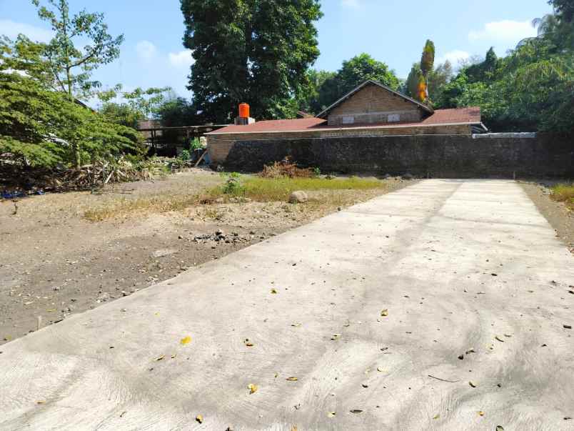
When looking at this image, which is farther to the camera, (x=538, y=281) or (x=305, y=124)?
(x=305, y=124)

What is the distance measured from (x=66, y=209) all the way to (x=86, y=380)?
311 inches

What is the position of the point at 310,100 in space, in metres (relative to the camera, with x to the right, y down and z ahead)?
(3.20, -15.39, 48.69)

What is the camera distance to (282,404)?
1.82 meters

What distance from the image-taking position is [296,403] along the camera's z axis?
5.97 ft

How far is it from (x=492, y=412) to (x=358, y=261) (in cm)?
239

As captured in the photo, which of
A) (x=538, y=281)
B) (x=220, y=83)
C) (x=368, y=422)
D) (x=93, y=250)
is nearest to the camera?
(x=368, y=422)

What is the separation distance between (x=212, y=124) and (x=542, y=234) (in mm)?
29328

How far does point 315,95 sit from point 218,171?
1988 cm

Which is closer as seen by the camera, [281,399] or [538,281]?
[281,399]

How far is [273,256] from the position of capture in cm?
433

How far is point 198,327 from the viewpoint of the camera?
260 cm

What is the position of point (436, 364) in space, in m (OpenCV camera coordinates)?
(0.87, 0.86, 2.10)

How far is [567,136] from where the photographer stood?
48.5 feet

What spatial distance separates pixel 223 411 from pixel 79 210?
27.0 ft

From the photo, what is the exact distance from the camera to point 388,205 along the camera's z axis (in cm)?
819

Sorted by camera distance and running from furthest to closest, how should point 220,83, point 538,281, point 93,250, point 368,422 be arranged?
1. point 220,83
2. point 93,250
3. point 538,281
4. point 368,422

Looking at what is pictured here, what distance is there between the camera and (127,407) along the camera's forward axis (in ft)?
5.88

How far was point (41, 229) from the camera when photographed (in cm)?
660

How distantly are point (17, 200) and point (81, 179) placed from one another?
10.6ft

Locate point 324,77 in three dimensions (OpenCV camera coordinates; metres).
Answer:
(5.72, -21.04, 55.53)

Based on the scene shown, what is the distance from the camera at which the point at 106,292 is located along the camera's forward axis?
3.56 m
